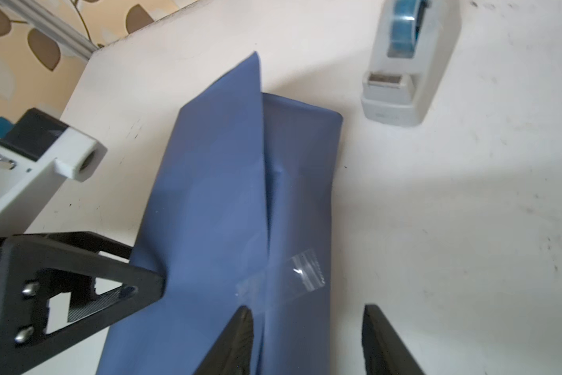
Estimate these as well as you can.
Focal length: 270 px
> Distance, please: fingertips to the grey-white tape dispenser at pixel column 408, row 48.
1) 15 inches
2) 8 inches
2
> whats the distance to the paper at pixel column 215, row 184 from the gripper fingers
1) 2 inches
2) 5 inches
2
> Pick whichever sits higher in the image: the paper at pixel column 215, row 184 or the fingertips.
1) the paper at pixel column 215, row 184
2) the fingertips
1
